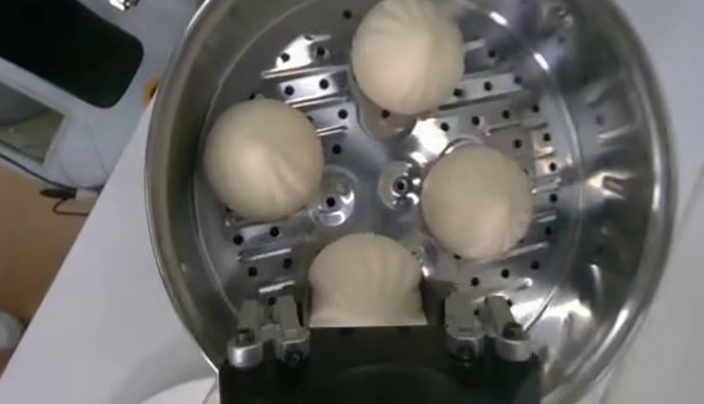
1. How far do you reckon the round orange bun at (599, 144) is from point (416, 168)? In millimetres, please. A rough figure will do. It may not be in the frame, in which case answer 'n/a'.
n/a
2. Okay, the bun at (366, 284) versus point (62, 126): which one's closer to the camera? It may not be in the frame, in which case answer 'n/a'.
the bun at (366, 284)
